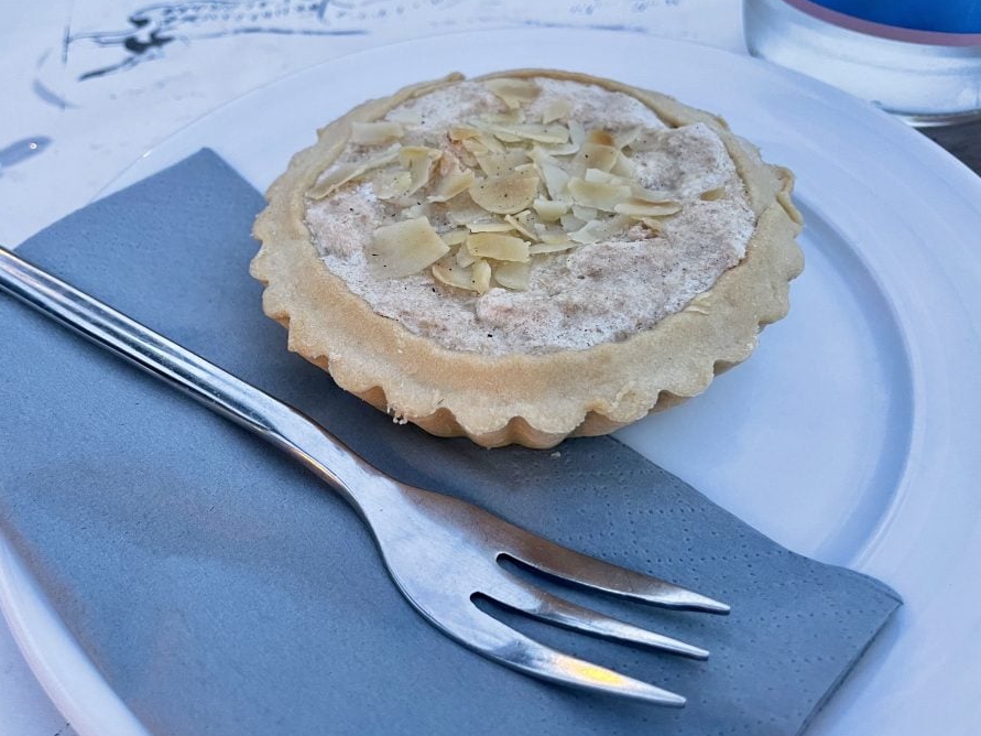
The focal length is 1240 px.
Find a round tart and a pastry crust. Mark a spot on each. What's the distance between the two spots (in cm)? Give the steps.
Round tart: at (525, 255), depth ≈ 22.1 cm
Pastry crust: at (521, 377), depth ≈ 20.9 cm
Offset across the image ≈ 2.1 cm
Depth offset = 22.1 - 20.9 = 1.2 cm
Straight-line distance = √(offset across the image² + depth offset²) = √(2.1² + 1.2²) = 2.4 cm
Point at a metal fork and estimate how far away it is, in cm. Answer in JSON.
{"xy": [394, 508], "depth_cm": 20.1}
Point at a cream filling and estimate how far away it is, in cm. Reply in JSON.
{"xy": [559, 279], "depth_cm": 22.1}
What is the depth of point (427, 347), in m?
0.21
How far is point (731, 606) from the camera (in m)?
0.19
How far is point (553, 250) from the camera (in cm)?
22.3
